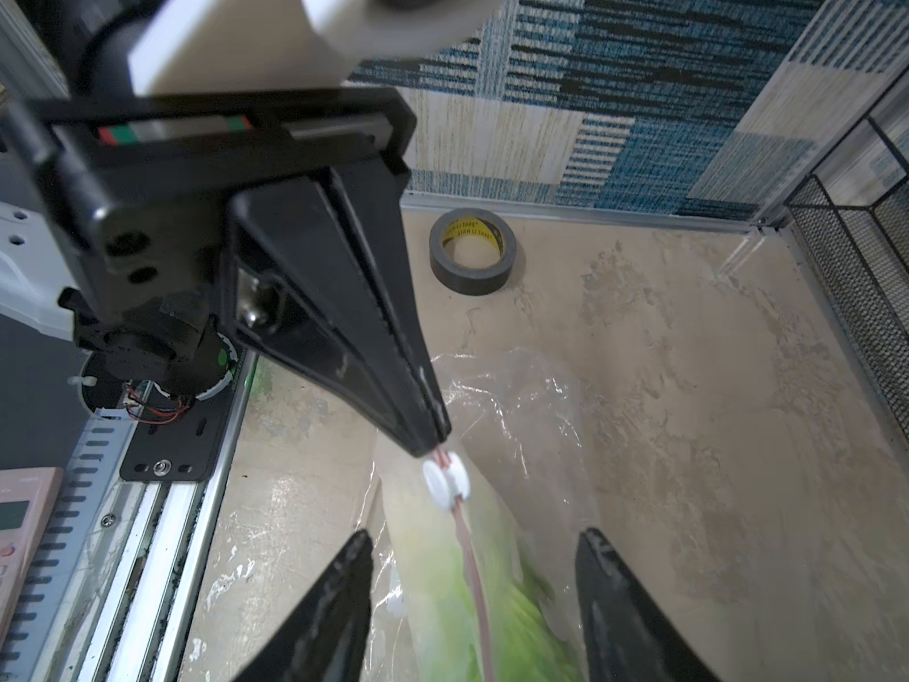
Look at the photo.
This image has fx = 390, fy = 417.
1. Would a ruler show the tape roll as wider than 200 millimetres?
no
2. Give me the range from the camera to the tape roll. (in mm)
450 millimetres, roughly.
